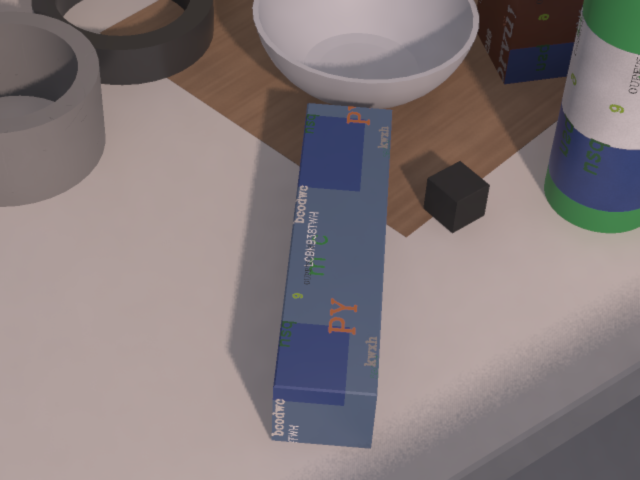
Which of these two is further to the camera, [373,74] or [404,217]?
[373,74]

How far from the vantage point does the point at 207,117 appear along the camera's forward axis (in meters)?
0.73

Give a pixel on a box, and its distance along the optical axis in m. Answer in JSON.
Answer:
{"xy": [334, 281], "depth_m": 0.603}

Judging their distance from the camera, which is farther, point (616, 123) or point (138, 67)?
point (138, 67)

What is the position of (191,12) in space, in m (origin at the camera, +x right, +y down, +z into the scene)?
(-0.071, -0.126, 0.759)

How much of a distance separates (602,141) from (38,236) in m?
0.28

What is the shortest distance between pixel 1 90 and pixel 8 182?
87 mm

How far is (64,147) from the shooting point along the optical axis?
2.203ft

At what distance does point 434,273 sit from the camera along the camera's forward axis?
0.66 meters

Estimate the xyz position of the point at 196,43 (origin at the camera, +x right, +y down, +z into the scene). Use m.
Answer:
(-0.068, -0.109, 0.759)

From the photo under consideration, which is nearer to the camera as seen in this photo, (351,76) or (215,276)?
(215,276)

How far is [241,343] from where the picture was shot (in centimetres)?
62.6

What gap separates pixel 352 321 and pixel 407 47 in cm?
24.0

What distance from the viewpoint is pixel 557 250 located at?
2.218ft

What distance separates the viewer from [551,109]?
29.58 inches

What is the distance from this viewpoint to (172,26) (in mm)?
750

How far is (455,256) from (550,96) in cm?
13.9

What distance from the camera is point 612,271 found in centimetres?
66.8

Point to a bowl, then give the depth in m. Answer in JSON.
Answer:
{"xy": [366, 46], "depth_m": 0.777}
